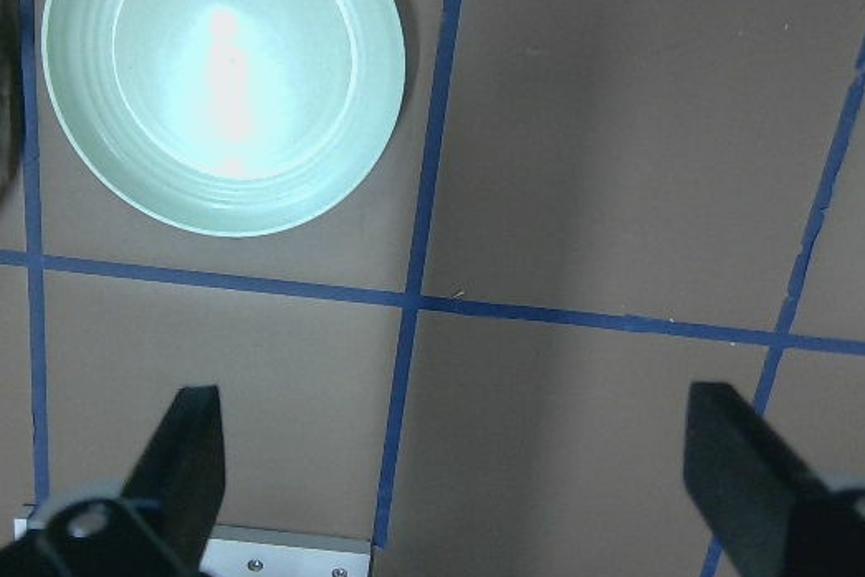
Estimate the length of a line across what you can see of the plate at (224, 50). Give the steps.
Physical size ≈ 19.6 cm
Edge pixels: (42, 52), (404, 52)
Size in the image = 404 - 42 = 362 px
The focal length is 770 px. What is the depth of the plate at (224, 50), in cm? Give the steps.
Distance from the camera = focal length × physical size / size in the image = 770 × 19.6 / 362 = 41.7 cm
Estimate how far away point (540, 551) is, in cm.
55.1
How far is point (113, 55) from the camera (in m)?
0.43
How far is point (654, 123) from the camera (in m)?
0.45
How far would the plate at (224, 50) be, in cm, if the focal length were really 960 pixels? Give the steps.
Distance from the camera = focal length × physical size / size in the image = 960 × 19.6 / 362 = 52.0 cm
